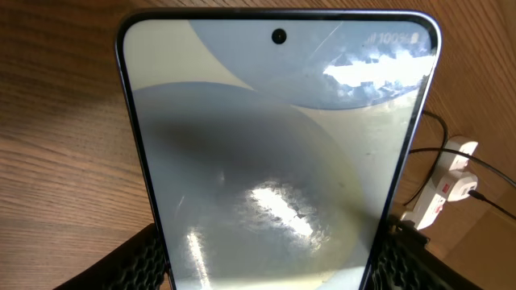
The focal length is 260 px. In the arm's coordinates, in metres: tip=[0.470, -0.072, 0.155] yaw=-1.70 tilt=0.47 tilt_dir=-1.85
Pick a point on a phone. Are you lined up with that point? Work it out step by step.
Phone: at (276, 93)
Where the gripper would land: (255, 238)
Gap right in the picture ≈ 0.003 m
Gap up in the picture ≈ 0.055 m
Picture right, in the arm's axes = (cos(yaw), sin(yaw)) = (cos(-1.70), sin(-1.70)) = (-0.129, -0.992)
Picture up, in the arm's axes = (-sin(yaw), cos(yaw)) = (0.992, -0.129)
Move = gap right × picture right + gap up × picture up = 0.003 × (-0.129, -0.992) + 0.055 × (0.992, -0.129) = (0.054, -0.010) m
Target = tip + move = (0.470, -0.072) + (0.054, -0.010) = (0.524, -0.082) m
Length of the move = √(0.054² + (-0.010)²) = 0.055 m
Lined up (within 0.02 m)? 0.055 ≥ 0.02, so no
